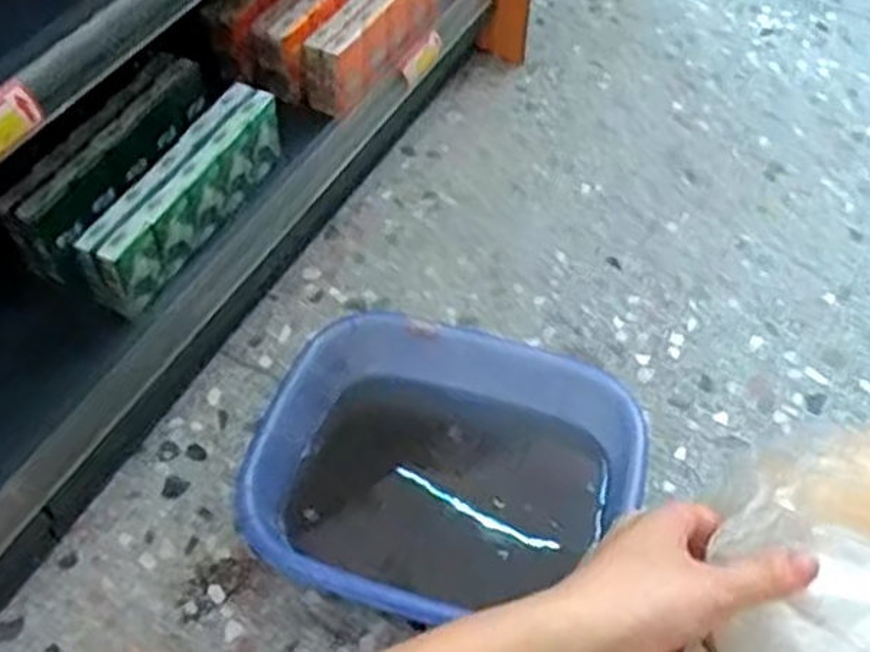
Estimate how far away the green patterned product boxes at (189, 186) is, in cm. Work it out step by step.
Edge pixels: (91, 291), (276, 106)
Physical size ≈ 26.9 cm
Size in pixels = √((276 − 91)² + (291 − 106)²) = 262 px
Focal length ≈ 920 px
Distance = focal length × physical size / size in pixels = 920 × 26.9 / 262 = 94.5 cm
